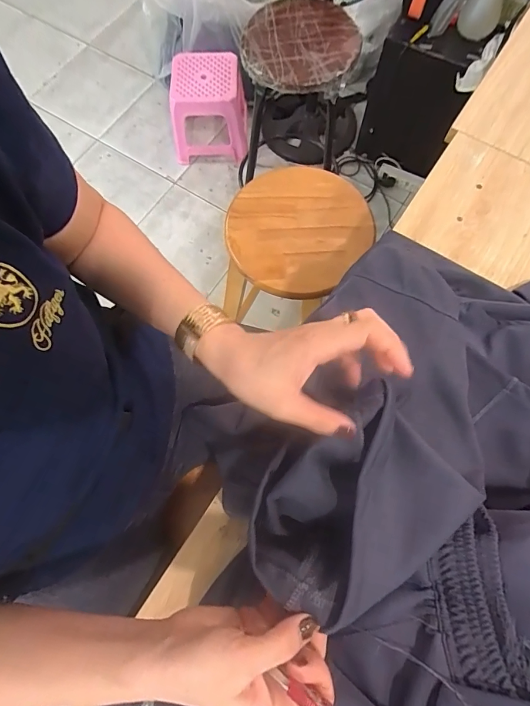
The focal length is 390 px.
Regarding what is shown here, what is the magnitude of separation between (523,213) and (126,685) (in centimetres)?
68.5

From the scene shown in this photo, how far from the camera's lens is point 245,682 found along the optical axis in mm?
234

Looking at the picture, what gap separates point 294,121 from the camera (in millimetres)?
1549

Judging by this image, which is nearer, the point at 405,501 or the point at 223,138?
the point at 405,501

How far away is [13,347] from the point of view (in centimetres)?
21.2

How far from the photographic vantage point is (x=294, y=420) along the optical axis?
287 mm

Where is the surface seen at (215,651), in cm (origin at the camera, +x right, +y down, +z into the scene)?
(-3.1, 18.3, 24.0)

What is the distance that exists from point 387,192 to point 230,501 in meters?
1.412

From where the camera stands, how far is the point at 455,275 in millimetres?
506

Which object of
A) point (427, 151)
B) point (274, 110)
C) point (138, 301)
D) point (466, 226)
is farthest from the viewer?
point (274, 110)

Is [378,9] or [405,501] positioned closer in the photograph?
[405,501]

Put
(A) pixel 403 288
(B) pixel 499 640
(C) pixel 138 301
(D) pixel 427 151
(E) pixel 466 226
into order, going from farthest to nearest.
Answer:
(D) pixel 427 151 > (E) pixel 466 226 > (A) pixel 403 288 > (C) pixel 138 301 > (B) pixel 499 640

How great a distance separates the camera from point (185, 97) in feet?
4.298

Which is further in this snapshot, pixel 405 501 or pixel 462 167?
pixel 462 167

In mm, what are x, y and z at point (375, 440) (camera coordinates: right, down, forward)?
(86, 68, 305)

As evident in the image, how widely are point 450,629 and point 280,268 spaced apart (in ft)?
1.864

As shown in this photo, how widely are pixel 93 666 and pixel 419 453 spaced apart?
0.277 metres

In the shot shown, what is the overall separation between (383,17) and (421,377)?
170.8cm

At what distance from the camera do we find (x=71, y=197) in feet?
0.930

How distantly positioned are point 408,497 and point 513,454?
0.162 metres

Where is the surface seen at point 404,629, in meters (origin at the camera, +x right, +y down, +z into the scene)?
(0.102, 0.202, 0.285)

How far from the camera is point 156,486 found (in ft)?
1.453

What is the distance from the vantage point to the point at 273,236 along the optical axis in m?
0.740
